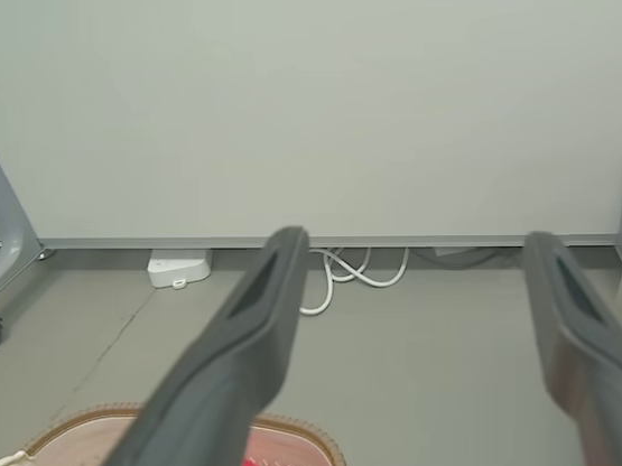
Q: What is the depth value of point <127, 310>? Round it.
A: 93 centimeters
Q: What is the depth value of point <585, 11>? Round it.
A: 58 centimeters
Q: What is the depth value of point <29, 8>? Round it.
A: 76 centimeters
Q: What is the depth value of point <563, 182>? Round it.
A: 71 centimeters
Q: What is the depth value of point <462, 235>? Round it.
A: 80 centimeters
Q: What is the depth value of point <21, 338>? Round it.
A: 92 centimeters
